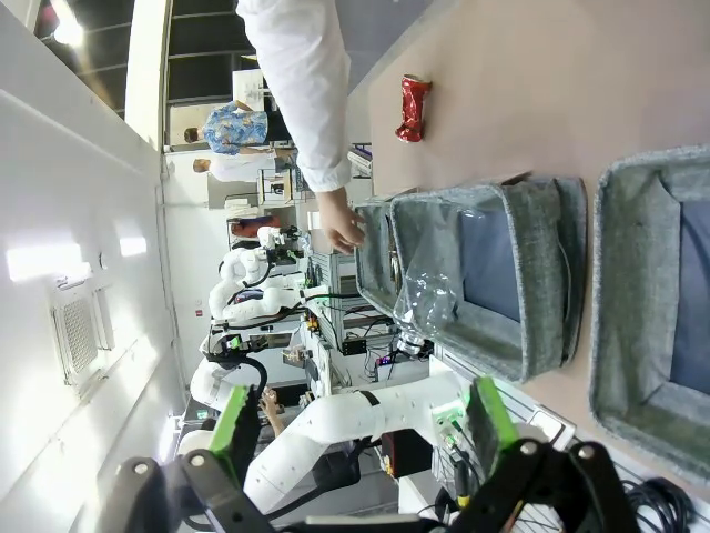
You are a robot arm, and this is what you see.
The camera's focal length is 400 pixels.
- nearer the camera? the point at x=331, y=270 or the point at x=614, y=270
- the point at x=614, y=270
- Find out if the point at x=142, y=171 is farther than 1000 centimetres from the camera
Reply YES or NO.
- NO
- Work out how far the point at x=255, y=139 is from the camera's viewpoint. Answer in centimetres. Round it. Don't use digits.
- three hundred ninety-one centimetres
- Compute the depth of the point at x=155, y=184 in camera coordinates. Answer in centimetres. Round it. Don't use digits.
- four hundred ninety-one centimetres
- How much further away from here is the point at x=520, y=158 than the point at x=525, y=337? Answer in centimetres. Round it. Don't use digits.
- ten centimetres
